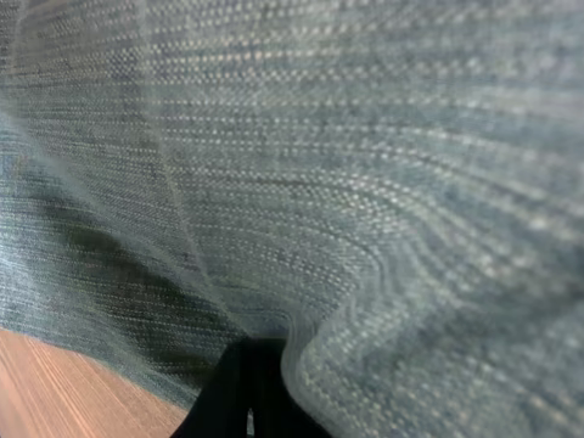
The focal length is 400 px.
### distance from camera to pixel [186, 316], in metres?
0.110

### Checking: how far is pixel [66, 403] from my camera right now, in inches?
9.6

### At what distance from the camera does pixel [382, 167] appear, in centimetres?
7.0

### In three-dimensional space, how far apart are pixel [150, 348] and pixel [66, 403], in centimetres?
18.8

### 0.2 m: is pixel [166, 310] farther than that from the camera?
Nope

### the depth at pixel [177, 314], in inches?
4.4

